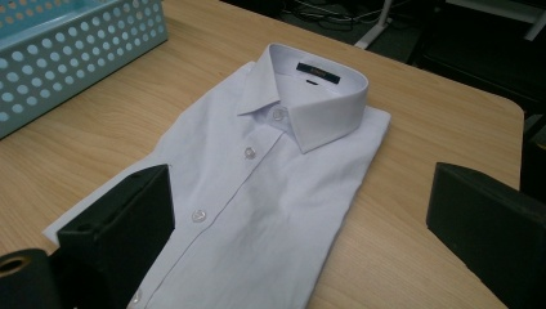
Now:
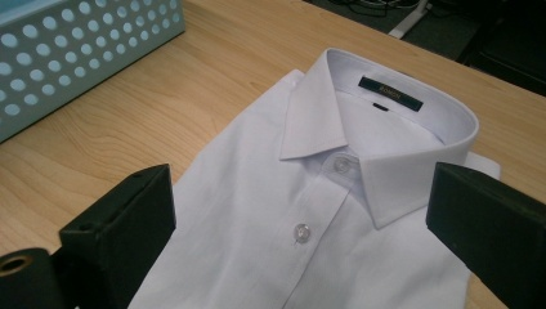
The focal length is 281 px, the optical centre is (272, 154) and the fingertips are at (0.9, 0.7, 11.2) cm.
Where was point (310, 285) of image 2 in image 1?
[255, 181]
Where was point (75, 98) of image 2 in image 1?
[86, 88]
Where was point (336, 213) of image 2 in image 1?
[274, 143]
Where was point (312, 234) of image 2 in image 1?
[257, 154]
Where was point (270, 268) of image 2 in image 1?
[229, 173]
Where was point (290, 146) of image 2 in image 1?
[244, 106]
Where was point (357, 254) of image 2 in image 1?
[288, 167]
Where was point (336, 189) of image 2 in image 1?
[275, 131]
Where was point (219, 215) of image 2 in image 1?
[195, 149]
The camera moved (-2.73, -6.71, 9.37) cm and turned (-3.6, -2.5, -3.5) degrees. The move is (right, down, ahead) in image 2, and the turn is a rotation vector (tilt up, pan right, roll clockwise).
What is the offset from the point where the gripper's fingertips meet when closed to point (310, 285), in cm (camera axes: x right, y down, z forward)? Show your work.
Match in image 1: (255, 181)
Lens distortion: small
Without the rotation = (255, 181) rotated by (3.6, 2.5, 3.5) degrees = (266, 163)
Shift in y = 163 - 285 = -122 px
Pixels from centre = 163 - 154 = 9 px
Depth = (focal length * move down - pixels from centre * move ahead) / shift = (281 * (-6.71) - 9 * 9.37) / (-122) = (-1885.51 - 84.33) / (-122) = -1969.84 / (-122) = 16.1 cm
Right of the camera = (x - centre x) * depth / focal length = (310 - 272) * 16.1 / 281 = 2.2 cm
Down from the camera = (y - centre y) * depth / focal length = (285 - 154) * 16.1 / 281 = 7.5 cm
Offset = (right, down, depth) - fingertips = (2.2, 7.5, 16.1) - (0.9, 0.7, 11.2) = (1.3, 6.8, 4.9) cm
Between the fingers? no
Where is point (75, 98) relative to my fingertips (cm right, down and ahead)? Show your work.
Match in image 1: (86, 88)
Lens distortion: small
Without the rotation = (86, 88) rotated by (3.6, 2.5, 3.5) degrees = (105, 60)
Shift in y = 60 - 98 = -38 px
Pixels from centre = 60 - 154 = -94 px
Depth = (focal length * move down - pixels from centre * move ahead) / shift = (281 * (-6.71) - (-94) * 9.37) / (-38) = (-1885.51 - (-880.78)) / (-38) = -1004.73 / (-38) = 26.4 cm
Right of the camera: about -18.8 cm
Down from the camera: about -5.4 cm
Offset = (right, down, depth) - fingertips = (-18.8, -5.4, 26.4) - (0.9, 0.7, 11.2) = (-19.7, -6.1, 15.2) cm
Between the fingers? no
